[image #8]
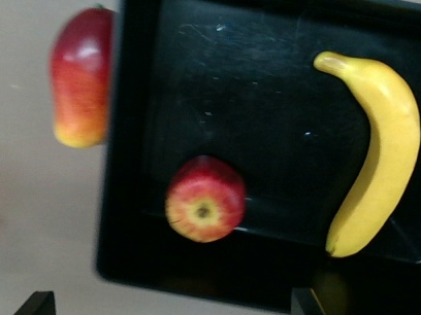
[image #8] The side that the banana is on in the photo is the right.
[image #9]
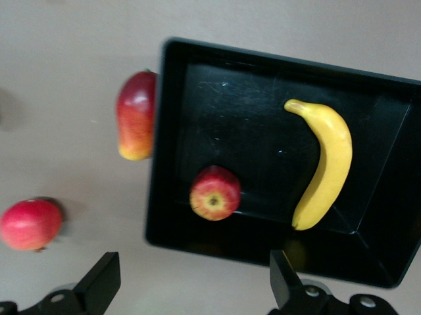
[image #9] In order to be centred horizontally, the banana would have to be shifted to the left.
